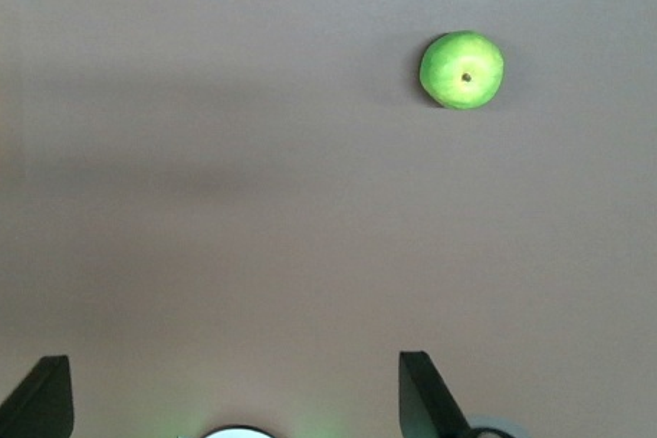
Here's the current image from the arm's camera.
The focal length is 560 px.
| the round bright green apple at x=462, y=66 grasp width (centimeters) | 8 |
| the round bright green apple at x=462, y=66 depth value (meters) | 0.54 |
